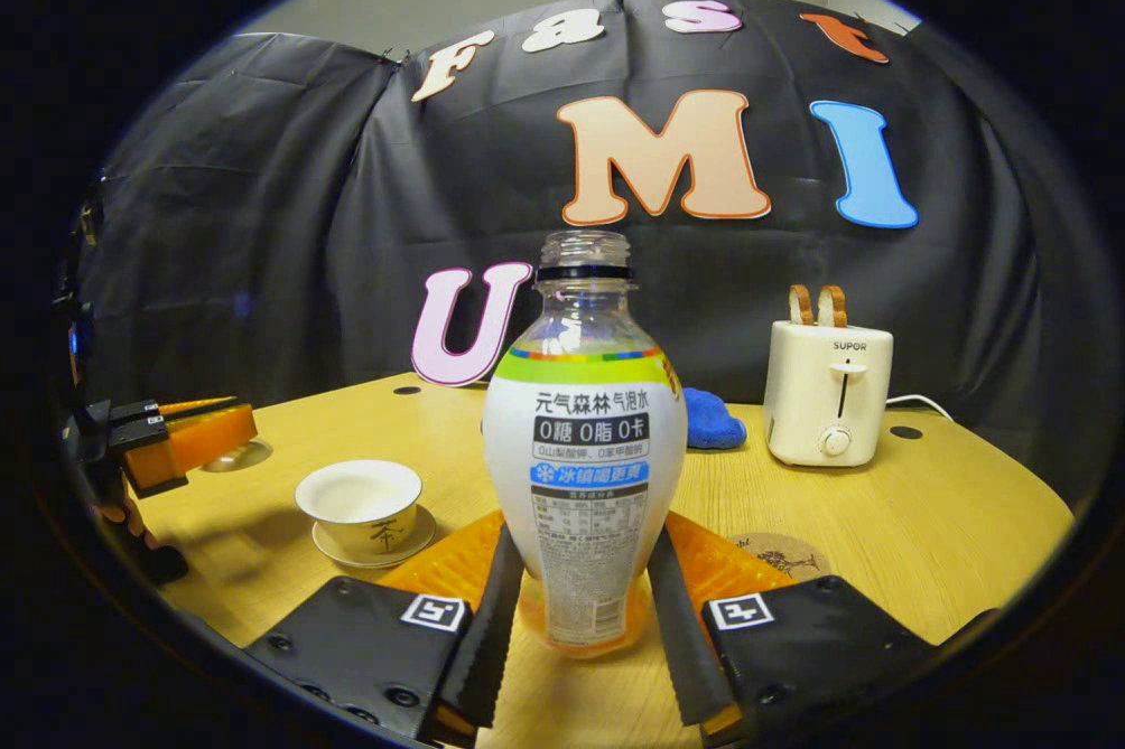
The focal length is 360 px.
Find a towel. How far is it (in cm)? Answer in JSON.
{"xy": [715, 431], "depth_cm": 41.6}
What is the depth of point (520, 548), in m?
0.103
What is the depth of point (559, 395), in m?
0.083
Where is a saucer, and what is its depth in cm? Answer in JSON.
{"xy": [426, 526], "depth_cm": 20.2}
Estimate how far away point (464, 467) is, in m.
0.358
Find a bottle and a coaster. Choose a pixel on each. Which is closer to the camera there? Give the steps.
Bottle: at (585, 414), depth: about 8.1 cm
Coaster: at (784, 551), depth: about 19.8 cm
Depths: 8.1 < 19.8
Answer: bottle
